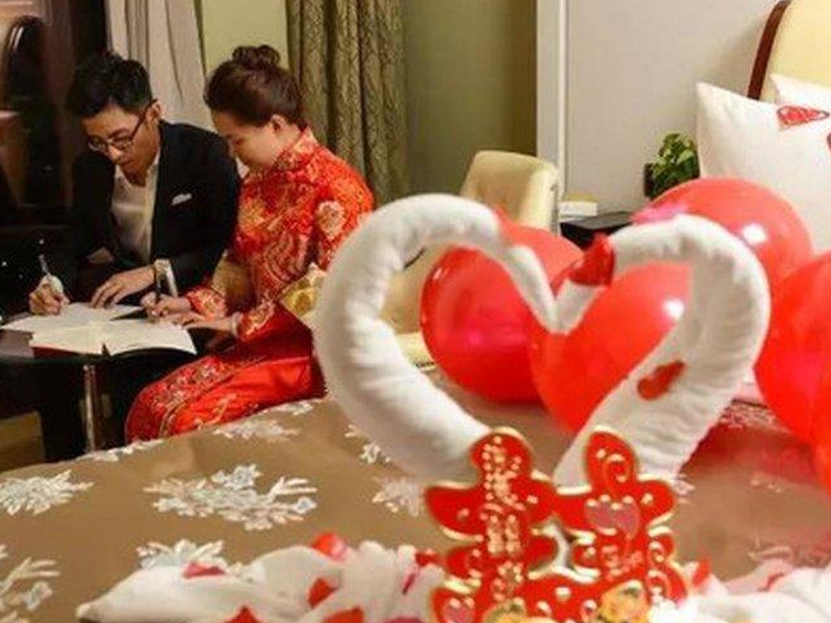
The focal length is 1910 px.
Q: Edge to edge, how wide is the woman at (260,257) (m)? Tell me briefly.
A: Width-wise, the woman at (260,257) comes in at 0.43 m.
